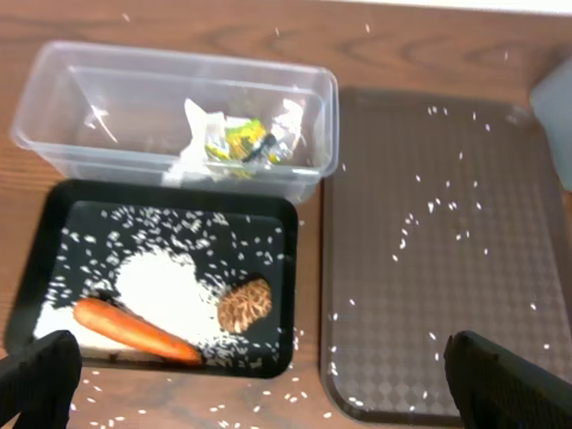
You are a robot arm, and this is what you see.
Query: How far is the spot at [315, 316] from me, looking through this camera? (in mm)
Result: Roughly 421 millimetres.
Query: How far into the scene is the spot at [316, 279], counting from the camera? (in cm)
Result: Roughly 43.6 centimetres.
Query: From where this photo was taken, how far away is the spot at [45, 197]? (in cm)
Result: Roughly 39.5 centimetres.
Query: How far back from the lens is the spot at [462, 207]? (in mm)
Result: Roughly 489 millimetres.
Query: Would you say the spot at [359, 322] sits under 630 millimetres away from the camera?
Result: Yes.
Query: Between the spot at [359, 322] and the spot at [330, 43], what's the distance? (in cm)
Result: Roughly 39.8 centimetres.
